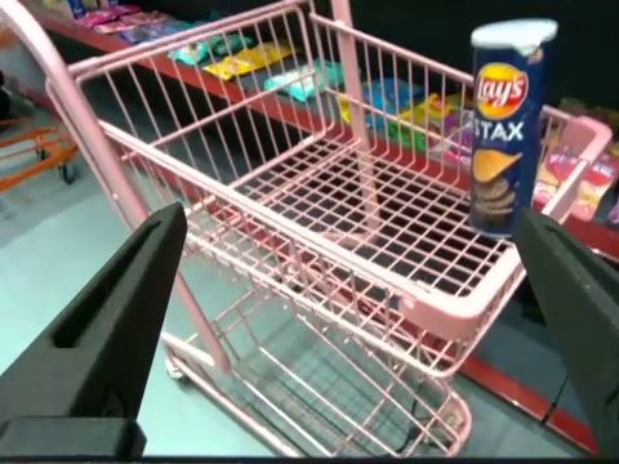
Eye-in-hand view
### Tell me which of the can seen at <512, 129> and the cart seen at <450, 303> is more distant from the lens.
the can

### What is the distance between the camera and the spot at <528, 77>?
approx. 35.5 centimeters

### Quick one: depth of the spot at <488, 35>?
approx. 36.0 centimeters

### Depth ordering question: the spot at <341, 21> in front of the spot at <221, 422> relative to the camera? Return a boolean.
true

### distance from camera to the spot at <49, 222>?
approx. 147.5 centimeters

### Estimate the camera's range to the spot at <268, 344>.
approx. 100.0 centimeters

### From this vantage point, how far off is the spot at <3, 255>?
approx. 139.0 centimeters

